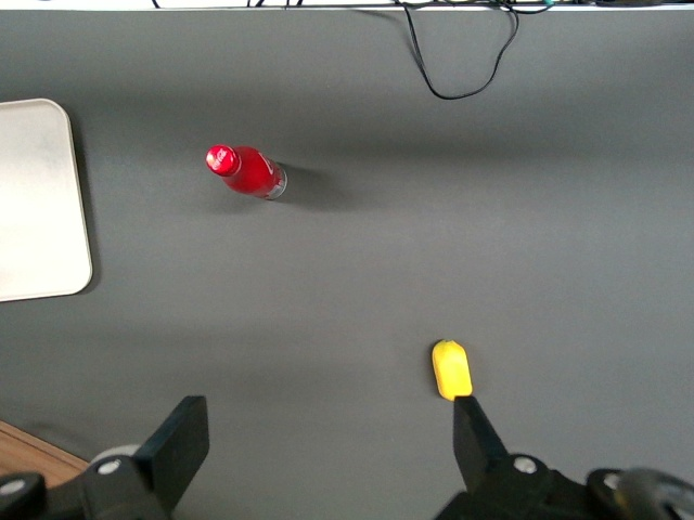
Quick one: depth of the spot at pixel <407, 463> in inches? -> Roughly 25.2 inches
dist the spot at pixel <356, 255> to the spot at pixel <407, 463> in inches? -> Roughly 12.6 inches
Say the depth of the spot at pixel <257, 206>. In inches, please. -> Roughly 23.7 inches
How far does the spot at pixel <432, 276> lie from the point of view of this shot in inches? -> Roughly 24.0 inches
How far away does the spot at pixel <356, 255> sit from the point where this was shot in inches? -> Roughly 24.0 inches
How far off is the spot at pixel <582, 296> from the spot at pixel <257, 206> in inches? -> Roughly 18.8 inches
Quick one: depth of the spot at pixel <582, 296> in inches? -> Roughly 24.1 inches
